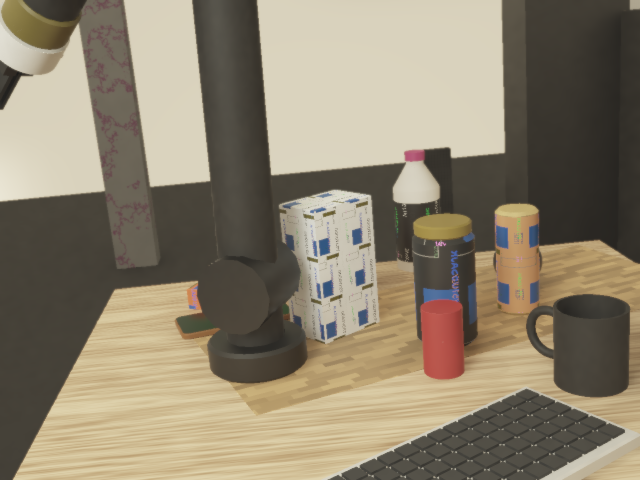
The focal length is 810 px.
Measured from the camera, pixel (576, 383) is 80.3 cm away.
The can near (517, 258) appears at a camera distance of 99.6 cm.
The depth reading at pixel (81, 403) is 88.2 cm.
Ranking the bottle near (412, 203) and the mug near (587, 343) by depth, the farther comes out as the bottle.
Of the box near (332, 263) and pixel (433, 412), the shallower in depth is pixel (433, 412).
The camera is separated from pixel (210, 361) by 91.9 cm.
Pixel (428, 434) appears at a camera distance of 72.3 cm.
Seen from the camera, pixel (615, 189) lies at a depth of 310.6 cm.
